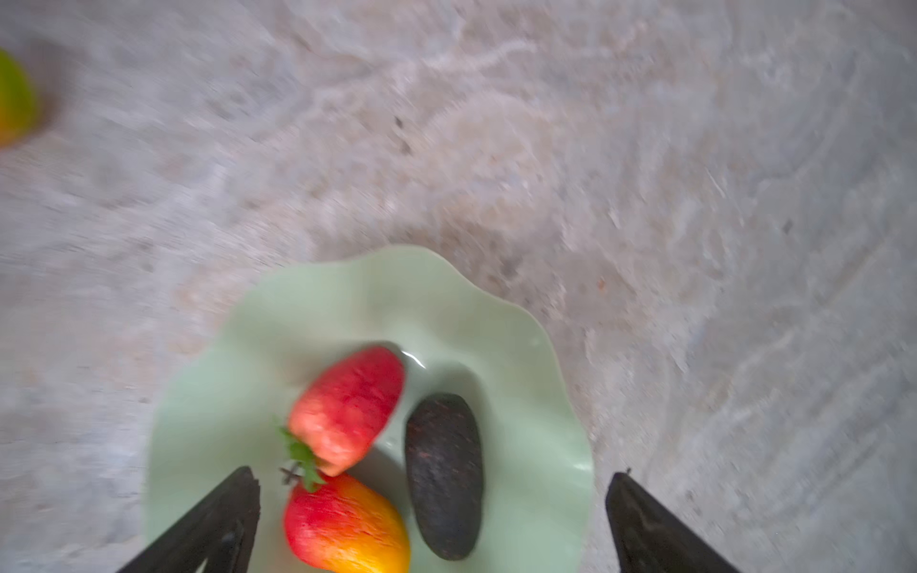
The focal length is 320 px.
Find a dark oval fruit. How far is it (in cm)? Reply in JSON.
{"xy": [444, 458], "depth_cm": 19.6}
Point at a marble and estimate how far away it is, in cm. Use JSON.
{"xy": [654, 164], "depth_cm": 25.3}
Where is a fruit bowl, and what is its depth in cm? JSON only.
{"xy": [475, 349], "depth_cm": 20.5}
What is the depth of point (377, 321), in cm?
20.7
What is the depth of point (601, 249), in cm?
24.6
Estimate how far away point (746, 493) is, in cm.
25.1
